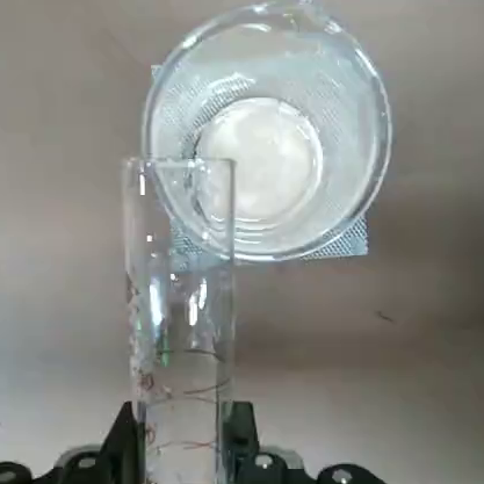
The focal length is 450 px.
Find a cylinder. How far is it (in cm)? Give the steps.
Location: (177, 199)
Edge pixels: (131, 355), (232, 355)
Size in pixels = 232 − 131 = 101 px
Actual size ≈ 2.7 cm
Depth = focal length × actual size ÷ size in pixels = 450 × 2.7 ÷ 101 = 12.0 cm
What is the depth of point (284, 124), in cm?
26.7
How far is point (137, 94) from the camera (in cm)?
40.2
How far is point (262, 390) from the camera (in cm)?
43.9
